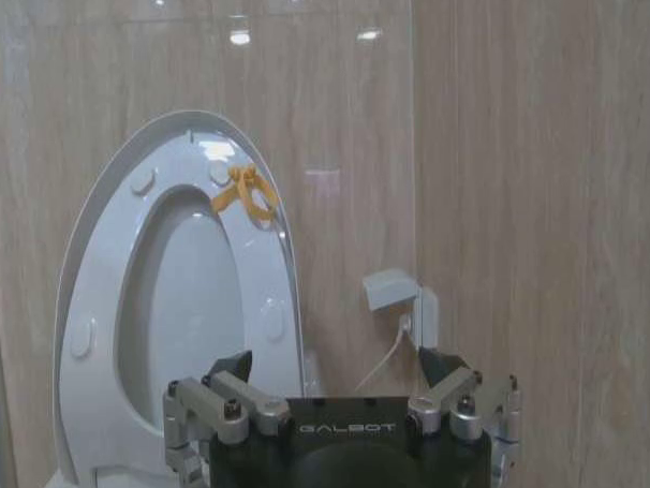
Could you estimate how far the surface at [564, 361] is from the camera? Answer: about 37.9 centimeters
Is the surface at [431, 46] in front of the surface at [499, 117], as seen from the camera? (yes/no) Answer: no
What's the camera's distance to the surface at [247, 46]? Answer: about 84.3 centimeters
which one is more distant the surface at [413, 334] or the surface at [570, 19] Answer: the surface at [413, 334]
